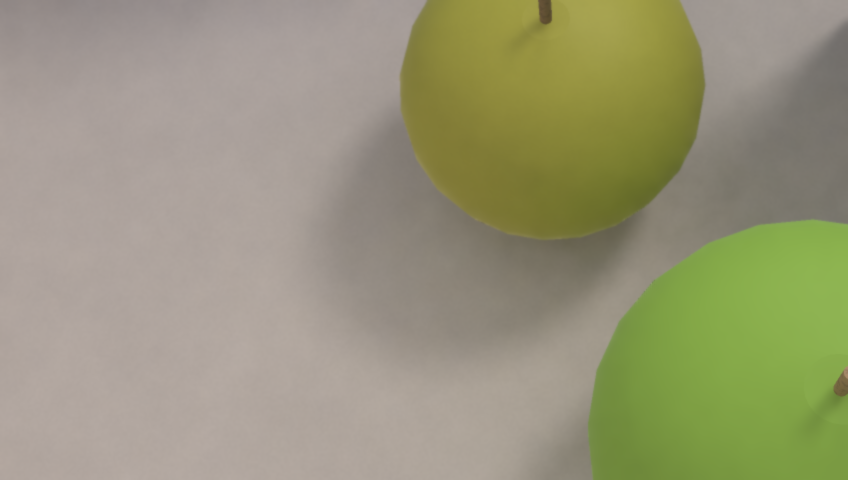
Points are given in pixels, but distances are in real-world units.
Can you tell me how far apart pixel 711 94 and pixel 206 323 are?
5.19 inches

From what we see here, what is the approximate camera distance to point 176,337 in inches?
12.64

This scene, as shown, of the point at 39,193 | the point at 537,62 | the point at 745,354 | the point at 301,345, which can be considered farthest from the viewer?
the point at 39,193

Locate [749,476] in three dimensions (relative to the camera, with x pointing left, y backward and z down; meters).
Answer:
(-0.053, -0.223, 0.039)

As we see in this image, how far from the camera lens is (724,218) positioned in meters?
0.316

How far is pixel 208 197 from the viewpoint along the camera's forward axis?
1.092ft

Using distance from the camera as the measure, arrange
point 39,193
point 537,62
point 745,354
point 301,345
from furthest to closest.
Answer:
point 39,193
point 301,345
point 537,62
point 745,354

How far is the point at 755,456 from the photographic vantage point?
223mm

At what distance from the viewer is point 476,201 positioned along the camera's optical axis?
0.937ft

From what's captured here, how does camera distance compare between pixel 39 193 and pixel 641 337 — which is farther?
pixel 39 193

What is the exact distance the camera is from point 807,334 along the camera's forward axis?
228 mm

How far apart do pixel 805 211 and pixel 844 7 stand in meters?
0.054

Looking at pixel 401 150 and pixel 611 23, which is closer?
pixel 611 23

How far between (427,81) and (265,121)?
0.071 metres

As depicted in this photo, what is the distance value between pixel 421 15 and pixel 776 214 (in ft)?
0.311

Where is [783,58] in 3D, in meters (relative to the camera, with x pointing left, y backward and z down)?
(-0.086, -0.328, -0.044)

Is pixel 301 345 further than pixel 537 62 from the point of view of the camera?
Yes

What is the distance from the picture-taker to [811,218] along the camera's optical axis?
12.32 inches

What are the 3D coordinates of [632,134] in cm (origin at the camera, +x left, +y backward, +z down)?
(-4.1, -27.1, -2.1)

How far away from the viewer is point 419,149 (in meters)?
0.291

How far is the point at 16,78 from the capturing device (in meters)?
0.351

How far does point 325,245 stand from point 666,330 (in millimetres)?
108

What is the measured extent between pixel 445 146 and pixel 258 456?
8.5cm
